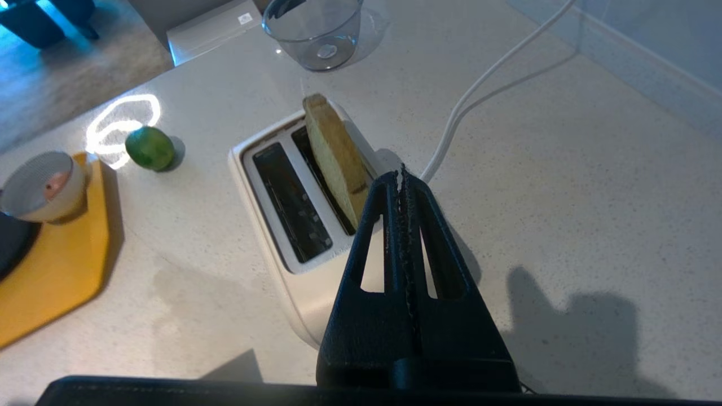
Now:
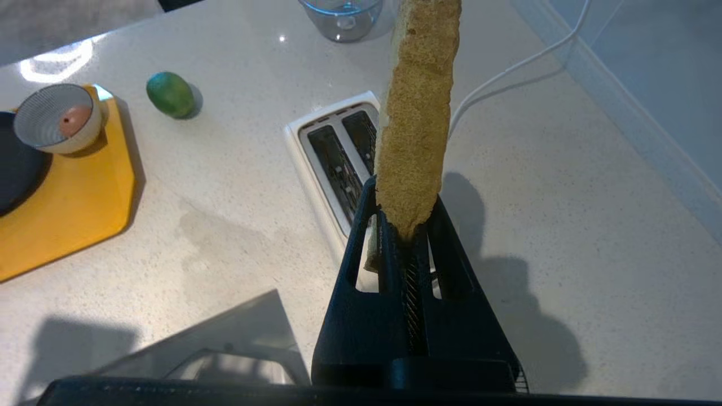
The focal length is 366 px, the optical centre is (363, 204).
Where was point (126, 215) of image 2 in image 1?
[99, 278]
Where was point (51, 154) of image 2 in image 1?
[39, 224]
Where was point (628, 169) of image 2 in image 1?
[686, 152]
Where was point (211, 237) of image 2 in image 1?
[185, 293]
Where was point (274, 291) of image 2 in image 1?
[250, 351]
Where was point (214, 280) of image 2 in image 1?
[185, 343]
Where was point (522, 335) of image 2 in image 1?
[572, 390]
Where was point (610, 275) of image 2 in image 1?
[689, 293]
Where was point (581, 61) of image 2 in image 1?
[595, 38]
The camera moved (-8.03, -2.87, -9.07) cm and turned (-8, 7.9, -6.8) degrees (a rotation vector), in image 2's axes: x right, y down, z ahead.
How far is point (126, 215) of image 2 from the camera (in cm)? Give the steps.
In image 1: (99, 278)
Lens distortion: small
With the camera's turn undone = (99, 278) rotated by (8, -7.9, 6.8) degrees = (13, 194)
Disparity in x = 13 - 126 = -113 px
Pixels from centre = 13 - 363 = -350 px
Depth = (focal length × move right - pixels from centre × move ahead) / disparity = (366 × (-8.03) - (-350) × (-9.07)) / (-113) = (-2938.98 - 3174.5) / (-113) = -6113.48 / (-113) = 54.1 cm
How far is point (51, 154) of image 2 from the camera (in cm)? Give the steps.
In image 1: (39, 224)
Lens distortion: small
With the camera's turn undone = (39, 224) rotated by (8, -7.9, 6.8) degrees = (-65, 124)
Disparity in x = -65 - 51 = -116 px
Pixels from centre = -65 - 363 = -428 px
Depth = (focal length × move right - pixels from centre × move ahead) / disparity = (366 × (-8.03) - (-428) × (-9.07)) / (-116) = (-2938.98 - 3881.96) / (-116) = -6820.94 / (-116) = 58.8 cm
